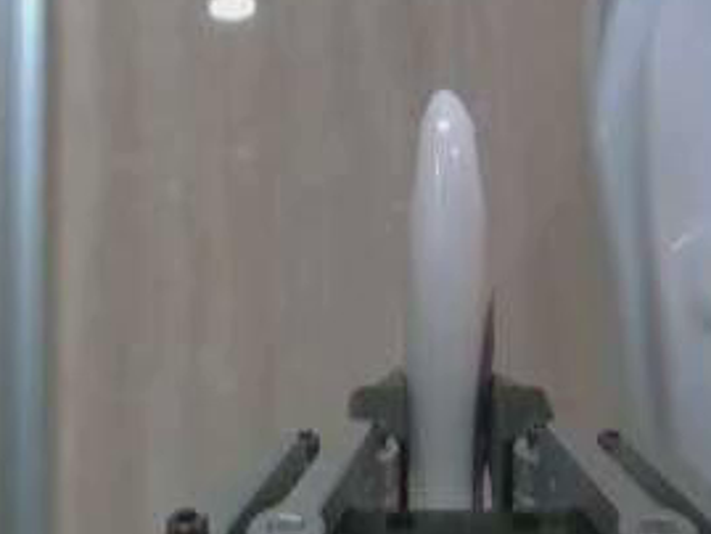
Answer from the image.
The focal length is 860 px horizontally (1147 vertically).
Operator: Work out how far pixel x=75, y=40 is from the camera's viewpoint. Use millimetres. Leave out the unit.
Robot: 737
Operator: Work out how far pixel x=318, y=252 is from the camera's viewpoint. Use millimetres. Leave out the unit.
Robot: 726
Operator: Work out how far pixel x=220, y=70 is from the camera's viewpoint. Use millimetres. Leave out the unit.
Robot: 747
Operator: Work out how far pixel x=173, y=413 is from the camera's viewpoint. Use millimetres. Leave out the unit.
Robot: 689
Operator: Work out how far pixel x=33, y=371 is from the camera's viewpoint. Use millimetres. Leave out the unit.
Robot: 679
Operator: Work out how far pixel x=633, y=165 is from the camera's viewpoint. Use millimetres. Leave out the unit.
Robot: 445
Operator: Camera-to-pixel x=43, y=305 range? Use millimetres. Leave out the unit.
Robot: 692
Operator: how far is pixel x=33, y=371 from pixel x=173, y=413 in real life
Use millimetres. Leave out the unit.
Robot: 107
